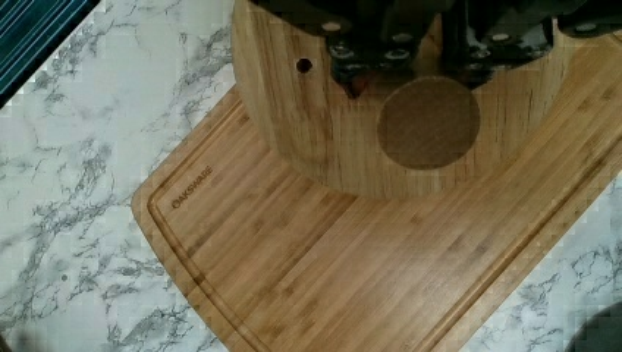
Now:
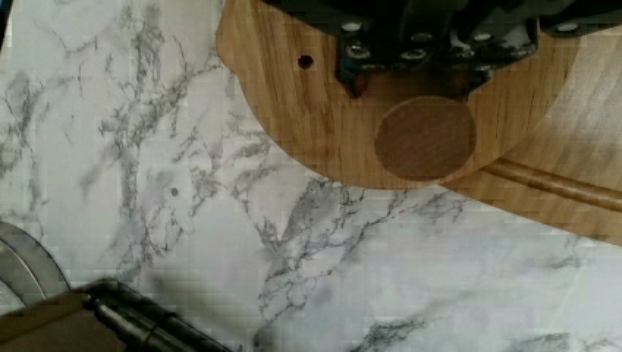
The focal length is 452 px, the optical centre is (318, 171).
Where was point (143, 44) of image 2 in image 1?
[90, 168]
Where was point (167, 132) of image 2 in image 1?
[79, 234]
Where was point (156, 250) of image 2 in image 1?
[32, 313]
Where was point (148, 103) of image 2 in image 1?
[75, 208]
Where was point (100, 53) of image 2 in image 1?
[59, 159]
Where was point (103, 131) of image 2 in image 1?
[35, 212]
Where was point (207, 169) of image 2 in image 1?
[93, 271]
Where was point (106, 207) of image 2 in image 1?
[11, 267]
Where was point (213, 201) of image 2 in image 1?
[87, 296]
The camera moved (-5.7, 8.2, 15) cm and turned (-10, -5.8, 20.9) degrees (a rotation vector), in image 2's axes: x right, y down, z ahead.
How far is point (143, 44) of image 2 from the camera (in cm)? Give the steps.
In image 1: (90, 168)
Lens distortion: small
Without the rotation = (90, 168) rotated by (10, 5.8, -20.9) degrees = (143, 163)
Shift in y = 163 - 44 = 119 px
Pixels from centre = 163 - 171 = -8 px
Depth = (focal length × move down - pixels from centre × move ahead) / shift = (452 × 8.2 - (-8) × 15) / 119 = (3706.4 - (-120)) / 119 = 3826.4 / 119 = 32.2 cm
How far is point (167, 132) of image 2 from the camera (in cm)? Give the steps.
In image 1: (79, 234)
Lens distortion: small
Without the rotation = (79, 234) rotated by (10, 5.8, -20.9) degrees = (160, 223)
Shift in y = 223 - 132 = 91 px
Pixels from centre = 223 - 171 = 52 px
Depth = (focal length × move down - pixels from centre × move ahead) / shift = (452 × 8.2 - 52 × 15) / 91 = (3706.4 - 780) / 91 = 2926.4 / 91 = 32.2 cm
